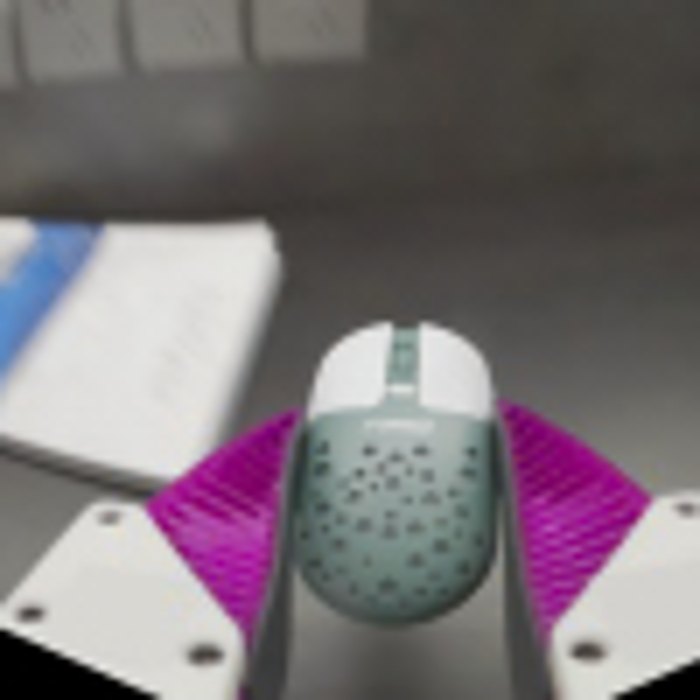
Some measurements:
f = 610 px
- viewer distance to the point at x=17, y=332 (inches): 15.2
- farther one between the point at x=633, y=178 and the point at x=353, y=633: point at x=633, y=178
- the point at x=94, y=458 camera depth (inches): 12.6
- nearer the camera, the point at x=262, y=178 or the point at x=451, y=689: point at x=451, y=689
